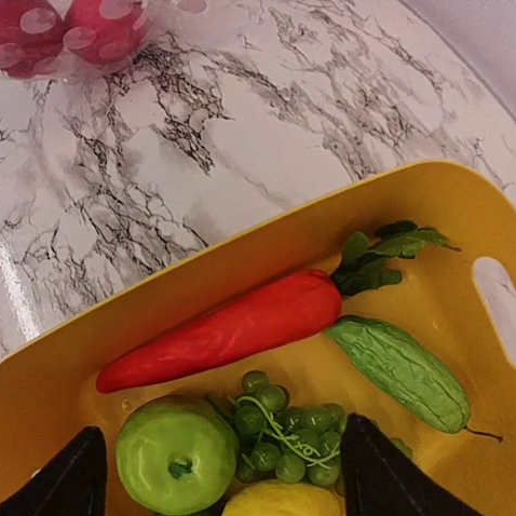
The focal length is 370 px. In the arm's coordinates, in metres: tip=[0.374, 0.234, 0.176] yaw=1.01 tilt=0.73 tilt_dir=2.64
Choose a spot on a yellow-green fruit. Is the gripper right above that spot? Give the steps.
Yellow-green fruit: at (270, 499)
Where the gripper would land: (230, 392)
Offset right in the picture ≈ 0.023 m
Offset up in the picture ≈ -0.061 m
Picture right, in the arm's axes = (cos(yaw), sin(yaw)) = (cos(1.01), sin(1.01)) = (0.532, 0.847)
Picture up, in the arm's axes = (-sin(yaw), cos(yaw)) = (-0.847, 0.532)
Move = offset right · picture right + offset up · picture up = 0.023 · (0.532, 0.847) + (-0.061) · (-0.847, 0.532) = (0.064, -0.013) m
New position = tip + move = (0.374, 0.234) + (0.064, -0.013) = (0.438, 0.221) m
Length of the move = √(0.064² + (-0.013)²) = 0.065 m
Lined up (within 0.02 m)? 0.065 ≥ 0.02, so no
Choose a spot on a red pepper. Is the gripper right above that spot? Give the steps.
Red pepper: at (294, 308)
Where the gripper would land: (230, 392)
Offset right in the picture ≈ 0.040 m
Offset up in the picture ≈ 0.053 m
Picture right, in the arm's axes = (cos(yaw), sin(yaw)) = (cos(1.01), sin(1.01)) = (0.532, 0.847)
Picture up, in the arm's axes = (-sin(yaw), cos(yaw)) = (-0.847, 0.532)
Move = offset right · picture right + offset up · picture up = 0.040 · (0.532, 0.847) + 0.053 · (-0.847, 0.532) = (-0.024, 0.062) m
New position = tip + move = (0.374, 0.234) + (-0.024, 0.062) = (0.350, 0.296) m
Length of the move = √((-0.024)² + 0.062²) = 0.066 m
Lined up (within 0.02 m)? 0.066 ≥ 0.02, so no
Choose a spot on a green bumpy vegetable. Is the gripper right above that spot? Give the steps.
Green bumpy vegetable: at (384, 353)
Where the gripper would land: (230, 392)
Offset right in the picture ≈ 0.099 m
Offset up in the picture ≈ 0.022 m
Picture right, in the arm's axes = (cos(yaw), sin(yaw)) = (cos(1.01), sin(1.01)) = (0.532, 0.847)
Picture up, in the arm's axes = (-sin(yaw), cos(yaw)) = (-0.847, 0.532)
Move = offset right · picture right + offset up · picture up = 0.099 · (0.532, 0.847) + 0.022 · (-0.847, 0.532) = (0.034, 0.096) m
New position = tip + move = (0.374, 0.234) + (0.034, 0.096) = (0.408, 0.330) m
Length of the move = √(0.034² + 0.096²) = 0.102 m
Lined up (within 0.02 m)? 0.102 ≥ 0.02, so no
